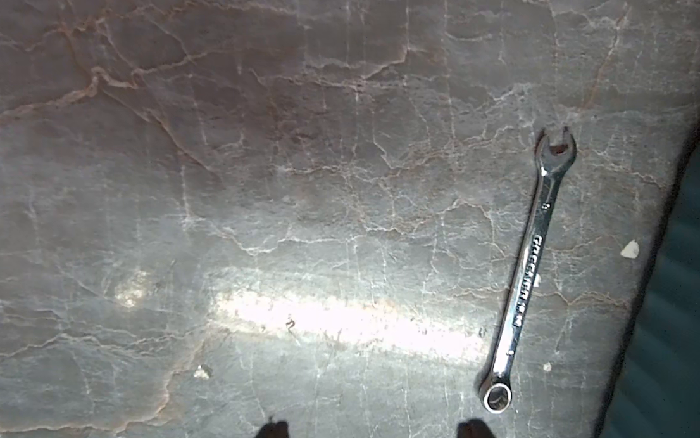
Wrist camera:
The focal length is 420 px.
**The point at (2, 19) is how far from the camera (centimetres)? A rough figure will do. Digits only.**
14

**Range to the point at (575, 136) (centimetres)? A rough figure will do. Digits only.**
17

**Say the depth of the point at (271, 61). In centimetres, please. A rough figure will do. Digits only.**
15

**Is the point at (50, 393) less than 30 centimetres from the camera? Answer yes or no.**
Yes.

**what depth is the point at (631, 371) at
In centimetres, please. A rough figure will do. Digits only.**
19

